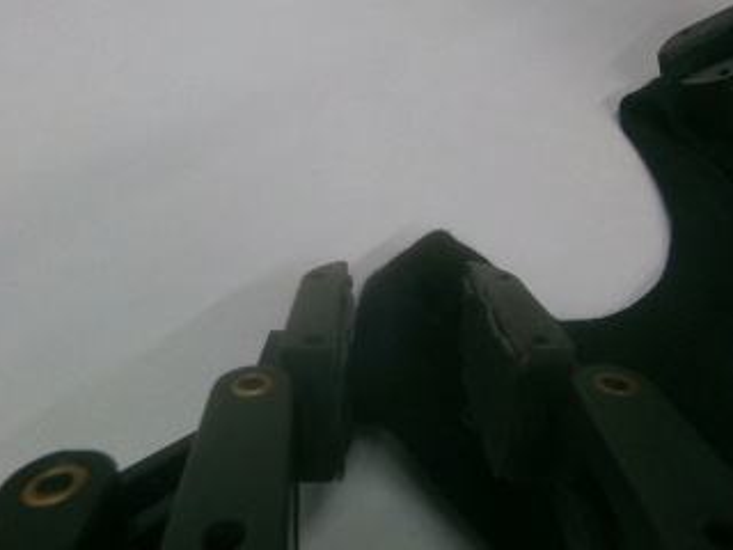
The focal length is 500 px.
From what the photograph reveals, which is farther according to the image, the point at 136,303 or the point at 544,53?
the point at 544,53

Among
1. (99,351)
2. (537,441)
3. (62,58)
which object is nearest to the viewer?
(537,441)

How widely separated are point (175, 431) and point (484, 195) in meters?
0.103

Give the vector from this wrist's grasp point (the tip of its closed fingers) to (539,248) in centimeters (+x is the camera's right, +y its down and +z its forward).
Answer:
(4.1, -1.5, 2.6)

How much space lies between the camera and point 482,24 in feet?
0.652

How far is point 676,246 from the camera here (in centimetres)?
14.5

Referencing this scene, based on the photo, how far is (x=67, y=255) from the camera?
0.110 metres

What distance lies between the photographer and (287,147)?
0.462 feet

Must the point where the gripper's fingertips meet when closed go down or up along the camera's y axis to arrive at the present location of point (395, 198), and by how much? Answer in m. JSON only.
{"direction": "up", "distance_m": 0.029}

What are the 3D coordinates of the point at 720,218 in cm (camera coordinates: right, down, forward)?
(11.1, -1.8, 15.6)

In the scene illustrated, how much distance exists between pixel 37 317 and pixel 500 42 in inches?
7.16

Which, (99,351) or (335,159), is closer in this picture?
(99,351)

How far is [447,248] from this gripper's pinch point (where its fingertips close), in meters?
0.017

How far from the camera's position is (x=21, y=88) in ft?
0.435

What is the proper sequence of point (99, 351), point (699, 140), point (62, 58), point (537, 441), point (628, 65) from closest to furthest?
point (537, 441) < point (99, 351) < point (62, 58) < point (699, 140) < point (628, 65)

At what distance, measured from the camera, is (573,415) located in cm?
6.7

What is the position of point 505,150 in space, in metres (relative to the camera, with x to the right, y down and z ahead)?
(0.044, -0.040, 0.160)

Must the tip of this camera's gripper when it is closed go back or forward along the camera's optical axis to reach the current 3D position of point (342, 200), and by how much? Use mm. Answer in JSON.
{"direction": "forward", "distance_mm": 21}

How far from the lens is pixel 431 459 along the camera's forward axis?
8.5cm

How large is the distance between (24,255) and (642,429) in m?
0.121

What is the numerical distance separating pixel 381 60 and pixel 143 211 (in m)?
0.099

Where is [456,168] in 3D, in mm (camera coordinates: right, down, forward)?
(27, -32, 151)

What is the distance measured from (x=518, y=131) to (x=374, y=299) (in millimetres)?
98

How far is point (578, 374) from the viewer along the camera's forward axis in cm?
7.1

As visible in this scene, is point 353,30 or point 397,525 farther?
point 353,30

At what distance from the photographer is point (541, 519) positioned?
3.21 inches
